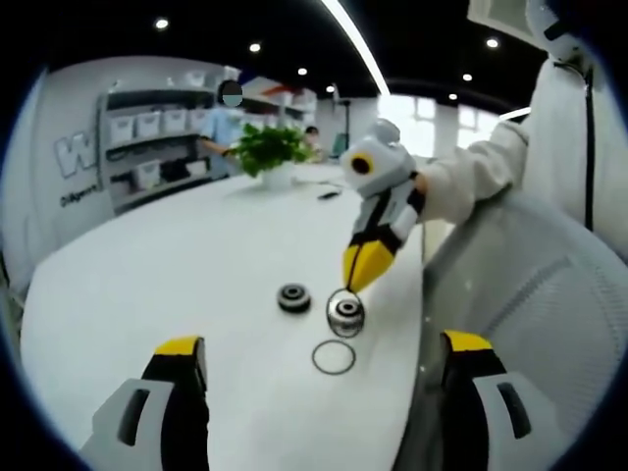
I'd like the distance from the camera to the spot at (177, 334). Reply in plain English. The camera is separated from the spot at (177, 334) by 19.6 cm.
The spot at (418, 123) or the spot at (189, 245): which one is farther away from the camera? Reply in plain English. Of the two, the spot at (418, 123) and the spot at (189, 245), the farther is the spot at (418, 123).
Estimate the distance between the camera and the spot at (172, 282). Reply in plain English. The spot at (172, 282) has a depth from the camera of 28.6 cm.
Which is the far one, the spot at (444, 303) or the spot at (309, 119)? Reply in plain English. As for the spot at (444, 303) and the spot at (309, 119), the farther away is the spot at (309, 119).
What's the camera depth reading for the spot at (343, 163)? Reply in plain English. The z-distance from the camera to the spot at (343, 163) is 23.6 cm.
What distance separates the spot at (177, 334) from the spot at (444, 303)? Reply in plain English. The distance from the spot at (177, 334) to the spot at (444, 303) is 36.5 cm.
